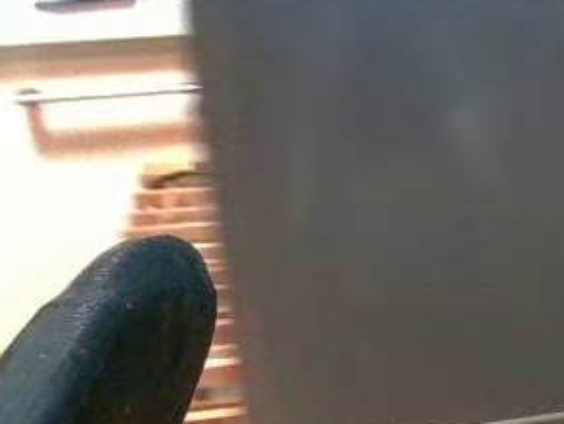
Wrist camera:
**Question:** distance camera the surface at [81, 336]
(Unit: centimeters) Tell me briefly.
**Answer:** It's 7.5 cm away.

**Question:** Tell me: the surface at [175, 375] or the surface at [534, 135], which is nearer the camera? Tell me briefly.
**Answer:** That would be the surface at [175, 375].

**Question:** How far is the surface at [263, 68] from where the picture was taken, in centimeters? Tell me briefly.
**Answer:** The camera is 29.7 cm from the surface at [263, 68].

